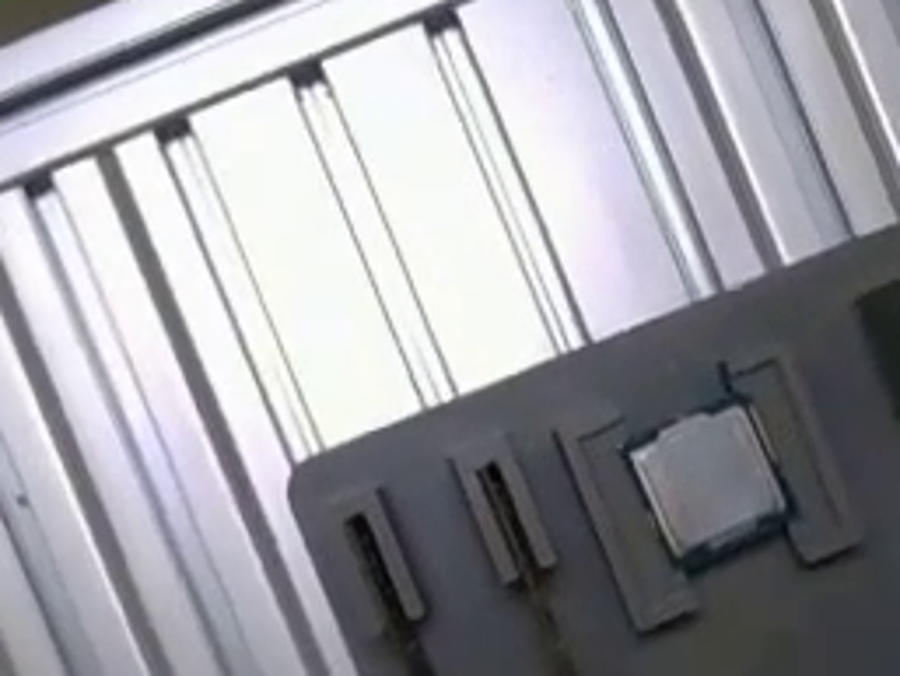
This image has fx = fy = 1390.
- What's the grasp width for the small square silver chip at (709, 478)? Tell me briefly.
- The physical width of the small square silver chip at (709, 478) comes out to 33 millimetres.
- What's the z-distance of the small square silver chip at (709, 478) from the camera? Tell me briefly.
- The small square silver chip at (709, 478) is at a depth of 359 millimetres.
